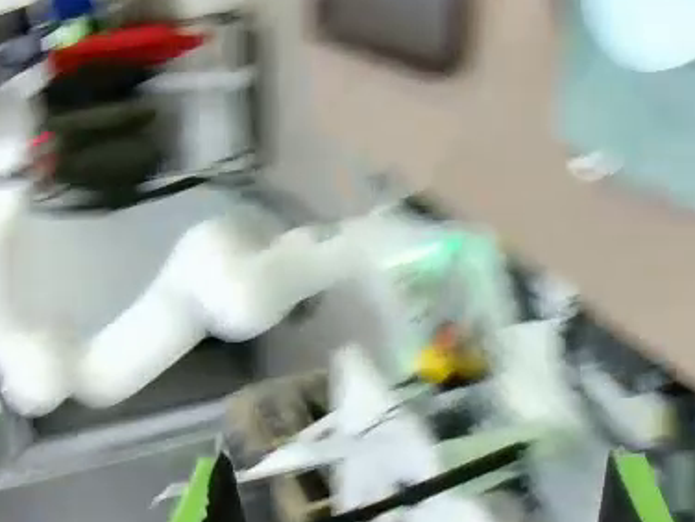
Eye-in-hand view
### The point at [385, 295] — depth (cm)?
111.1 centimeters or so.

### Find the depth of the point at [640, 86]. Report lengths in cm.
Roughly 46.5 centimeters from the viewpoint.

### Estimate the distance from the camera to the point at [182, 34]. Report lengths in cm.
424.8 centimeters from the camera.

### I want the depth gap: how far behind the point at [442, 285] is the point at [357, 356] (cm)?
The point at [357, 356] is farther by 32.5 centimeters.

### From where this photo was taken, how far away is the point at [668, 269] (cm)?
About 49.4 centimeters from the camera.

### What's the straight distance from the point at [385, 295] over to the point at [668, 269] (cm)?
64.8 centimeters

